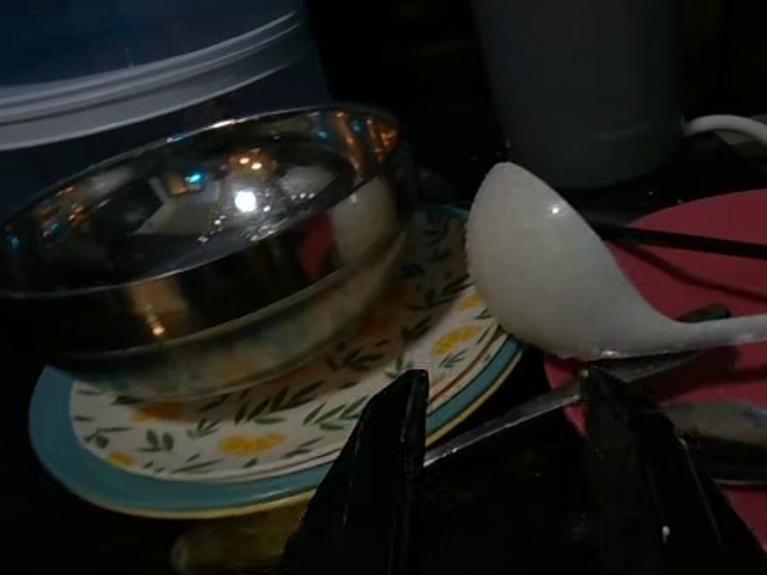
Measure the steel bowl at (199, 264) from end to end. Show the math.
Actual size: about 14.3 cm
Endpoints: (16, 326), (412, 194)
Apparent size = sqrt((412 - 16)^2 + (326 - 194)^2) = 417 px
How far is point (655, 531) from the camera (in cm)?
7.6
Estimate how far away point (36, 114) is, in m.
0.316
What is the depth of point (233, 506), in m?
0.216
